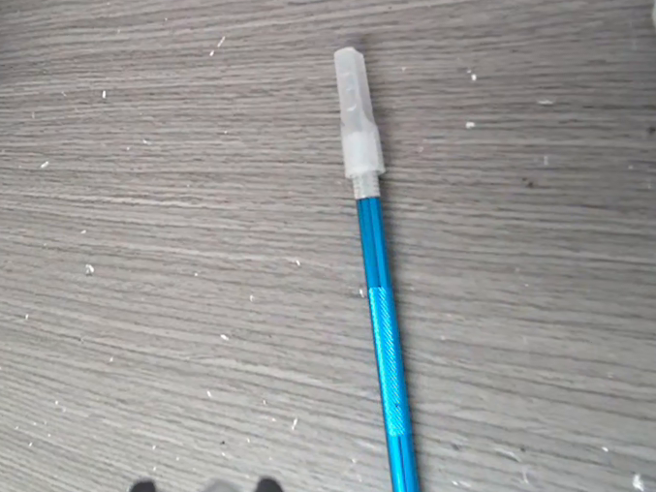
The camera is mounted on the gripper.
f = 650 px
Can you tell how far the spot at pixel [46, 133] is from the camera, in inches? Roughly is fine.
Around 11 in

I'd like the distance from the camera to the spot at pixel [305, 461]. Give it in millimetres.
Around 228 mm

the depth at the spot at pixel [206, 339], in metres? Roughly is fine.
Around 0.24 m

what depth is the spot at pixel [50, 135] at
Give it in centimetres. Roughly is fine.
Around 28 cm

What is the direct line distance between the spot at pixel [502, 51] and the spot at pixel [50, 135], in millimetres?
Around 196 mm

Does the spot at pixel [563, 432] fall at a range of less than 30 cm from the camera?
Yes

